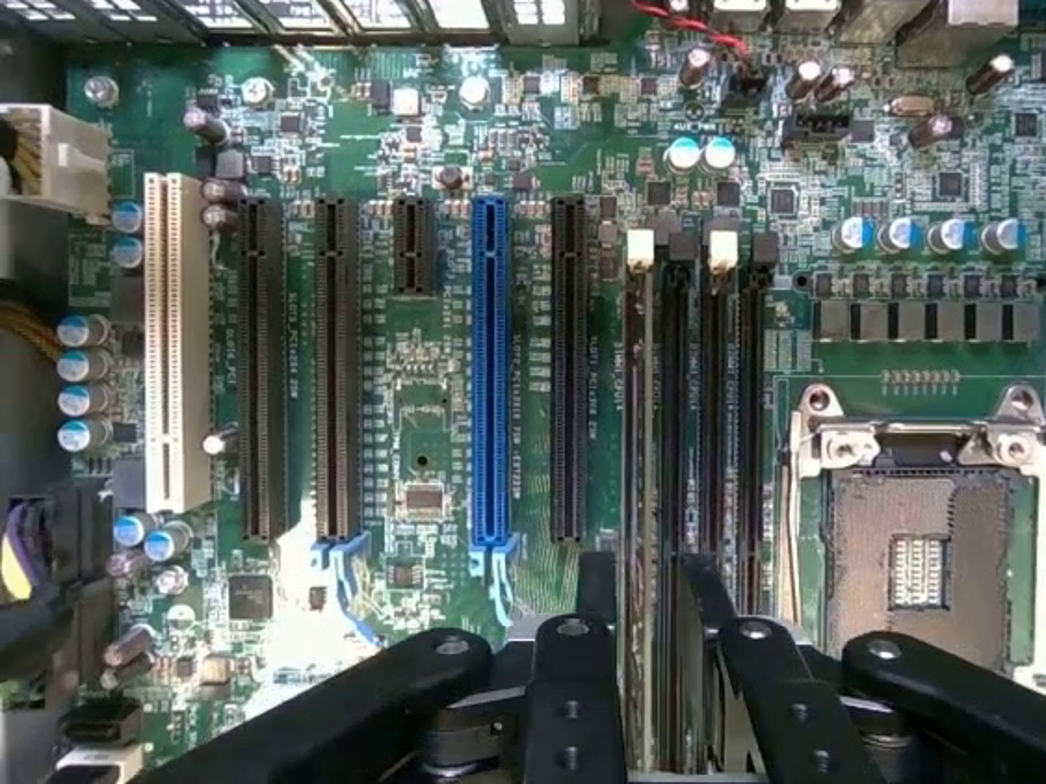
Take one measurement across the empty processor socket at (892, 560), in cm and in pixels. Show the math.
Real span ≈ 5.0 cm
Opposite edges: (827, 554), (1006, 571)
Span in the image = √((1006 − 827)² + (571 − 554)²) = 180 px
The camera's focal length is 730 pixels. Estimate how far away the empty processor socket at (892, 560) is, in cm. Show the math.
Distance = focal length × real span ÷ span in the image = 730 × 5.0 ÷ 180 = 20.3 cm
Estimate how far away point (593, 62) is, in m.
0.197
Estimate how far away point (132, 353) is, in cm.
19.6
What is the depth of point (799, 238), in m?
0.198
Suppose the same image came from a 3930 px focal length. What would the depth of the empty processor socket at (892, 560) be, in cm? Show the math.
Distance = focal length × real span ÷ span in the image = 3930 × 5.0 ÷ 180 = 109.2 cm
